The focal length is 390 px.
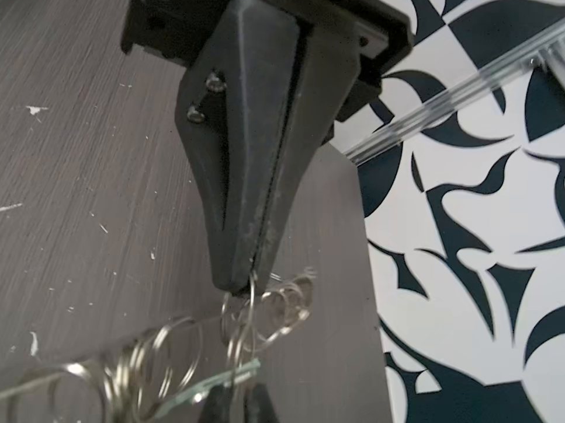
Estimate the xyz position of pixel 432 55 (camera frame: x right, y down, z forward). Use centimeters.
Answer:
(28.2, -28.2, 76.7)

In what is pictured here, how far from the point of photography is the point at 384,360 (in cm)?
68.3

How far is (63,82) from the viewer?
0.39m

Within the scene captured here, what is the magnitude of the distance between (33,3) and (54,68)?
0.272 ft

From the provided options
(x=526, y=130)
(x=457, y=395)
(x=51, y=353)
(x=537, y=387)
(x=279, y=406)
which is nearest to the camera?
(x=51, y=353)

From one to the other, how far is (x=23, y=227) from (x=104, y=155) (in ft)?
0.37

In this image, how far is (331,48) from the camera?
124 mm

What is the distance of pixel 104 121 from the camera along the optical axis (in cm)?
41.4

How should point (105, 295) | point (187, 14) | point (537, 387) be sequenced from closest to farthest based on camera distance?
1. point (187, 14)
2. point (105, 295)
3. point (537, 387)

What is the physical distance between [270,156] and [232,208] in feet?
0.06

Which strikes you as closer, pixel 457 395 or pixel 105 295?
pixel 105 295

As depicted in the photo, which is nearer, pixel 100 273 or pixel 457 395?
pixel 100 273

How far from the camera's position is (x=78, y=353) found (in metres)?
0.31

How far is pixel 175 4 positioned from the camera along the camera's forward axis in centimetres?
11.5

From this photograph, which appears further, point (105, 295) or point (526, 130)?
point (526, 130)

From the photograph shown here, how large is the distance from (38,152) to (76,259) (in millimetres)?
102

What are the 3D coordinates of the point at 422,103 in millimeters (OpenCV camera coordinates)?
(290, -217, 854)

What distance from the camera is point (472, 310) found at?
662mm

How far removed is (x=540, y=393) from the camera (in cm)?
56.9

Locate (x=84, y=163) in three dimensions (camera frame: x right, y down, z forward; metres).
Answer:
(-0.203, -0.046, 0.377)

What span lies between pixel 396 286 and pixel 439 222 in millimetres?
135

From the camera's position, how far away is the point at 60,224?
0.34 meters
